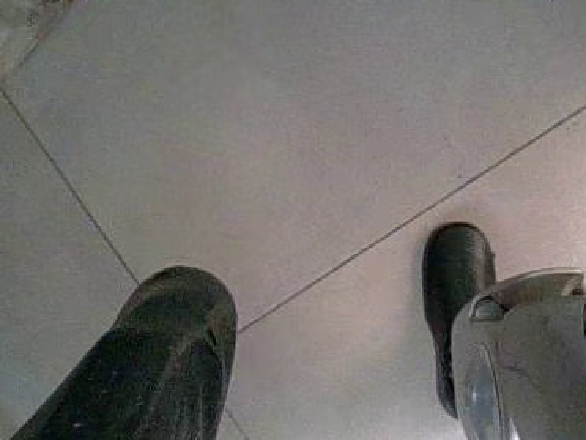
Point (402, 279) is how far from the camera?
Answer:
Roughly 61.8 centimeters.
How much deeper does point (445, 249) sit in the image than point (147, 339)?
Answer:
Estimated 51.8 centimeters.
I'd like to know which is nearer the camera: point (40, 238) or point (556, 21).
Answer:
Point (556, 21) is closest.
